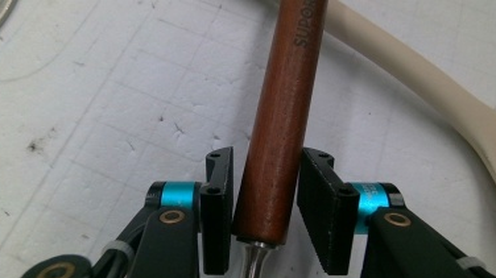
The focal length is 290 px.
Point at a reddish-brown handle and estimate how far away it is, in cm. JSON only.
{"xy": [264, 203], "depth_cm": 8.1}
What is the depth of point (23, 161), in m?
0.12
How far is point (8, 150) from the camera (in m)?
0.12
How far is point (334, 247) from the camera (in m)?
0.07
